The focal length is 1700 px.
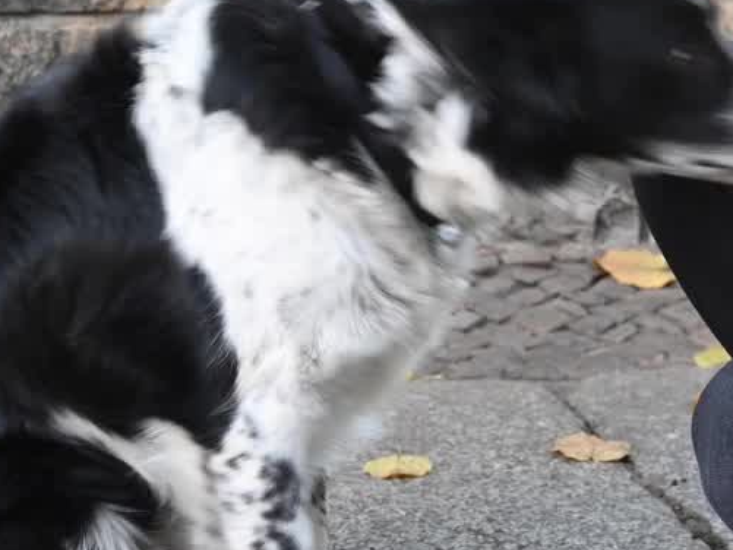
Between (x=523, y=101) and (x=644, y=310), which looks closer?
(x=523, y=101)

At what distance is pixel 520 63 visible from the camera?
6.83 feet

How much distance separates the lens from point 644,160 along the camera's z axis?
2.20 m

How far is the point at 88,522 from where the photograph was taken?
2.30 meters

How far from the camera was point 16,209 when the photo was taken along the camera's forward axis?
2.36 metres

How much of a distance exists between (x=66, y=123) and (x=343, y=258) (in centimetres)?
45

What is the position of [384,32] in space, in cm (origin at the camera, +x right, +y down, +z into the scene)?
(2, -31, 214)

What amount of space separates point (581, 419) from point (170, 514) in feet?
4.44

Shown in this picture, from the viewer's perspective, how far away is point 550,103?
209 centimetres

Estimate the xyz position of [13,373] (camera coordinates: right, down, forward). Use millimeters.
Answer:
(-470, 131, 2305)

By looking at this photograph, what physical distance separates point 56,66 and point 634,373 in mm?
1739

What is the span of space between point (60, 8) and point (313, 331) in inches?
92.0

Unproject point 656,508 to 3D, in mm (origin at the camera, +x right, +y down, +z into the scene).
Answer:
(528, 425, 3092)

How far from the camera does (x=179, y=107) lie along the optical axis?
2.27 meters

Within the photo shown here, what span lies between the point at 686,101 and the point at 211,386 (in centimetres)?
72

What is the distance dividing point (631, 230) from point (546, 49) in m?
2.65

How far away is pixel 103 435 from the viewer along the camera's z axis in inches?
91.3

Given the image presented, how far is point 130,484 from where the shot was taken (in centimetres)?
232

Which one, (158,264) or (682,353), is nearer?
(158,264)

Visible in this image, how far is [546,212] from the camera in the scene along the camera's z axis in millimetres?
2243
